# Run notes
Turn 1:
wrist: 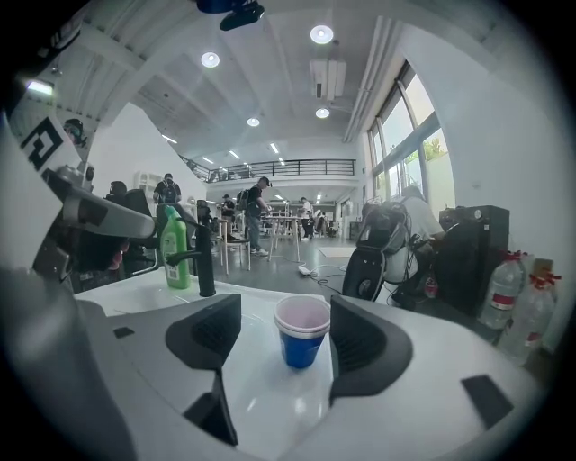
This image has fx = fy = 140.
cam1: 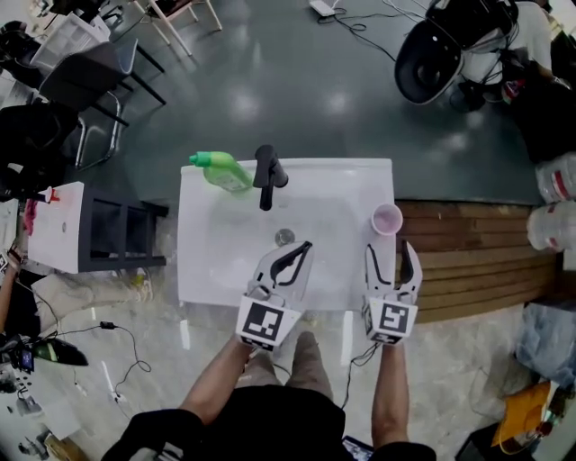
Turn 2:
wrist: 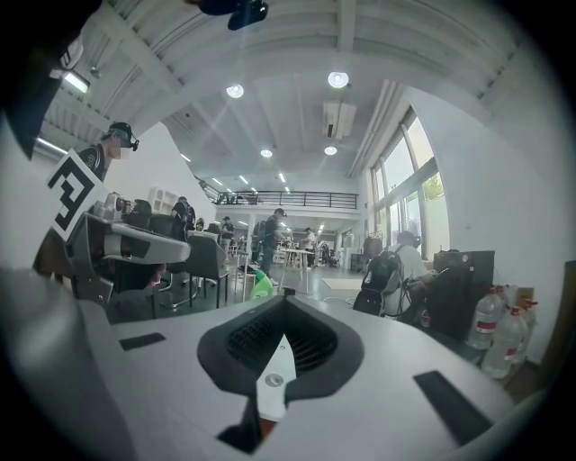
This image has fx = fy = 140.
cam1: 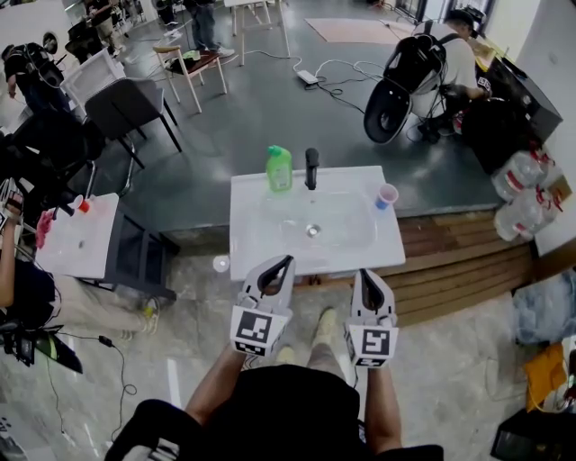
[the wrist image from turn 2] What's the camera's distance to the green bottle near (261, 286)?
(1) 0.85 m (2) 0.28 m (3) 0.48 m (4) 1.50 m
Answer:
(3) 0.48 m
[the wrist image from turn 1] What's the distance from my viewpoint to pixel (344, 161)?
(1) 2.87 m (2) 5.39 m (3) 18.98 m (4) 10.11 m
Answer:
(2) 5.39 m
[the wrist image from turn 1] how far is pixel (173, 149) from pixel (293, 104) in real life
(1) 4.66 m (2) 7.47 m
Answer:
(1) 4.66 m
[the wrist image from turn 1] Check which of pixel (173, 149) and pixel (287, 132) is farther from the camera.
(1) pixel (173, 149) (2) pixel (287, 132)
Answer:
(2) pixel (287, 132)
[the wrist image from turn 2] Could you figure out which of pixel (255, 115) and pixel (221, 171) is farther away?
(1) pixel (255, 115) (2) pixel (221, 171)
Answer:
(2) pixel (221, 171)
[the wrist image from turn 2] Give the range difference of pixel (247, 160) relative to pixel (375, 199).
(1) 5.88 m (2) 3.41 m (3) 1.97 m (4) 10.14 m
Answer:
(3) 1.97 m
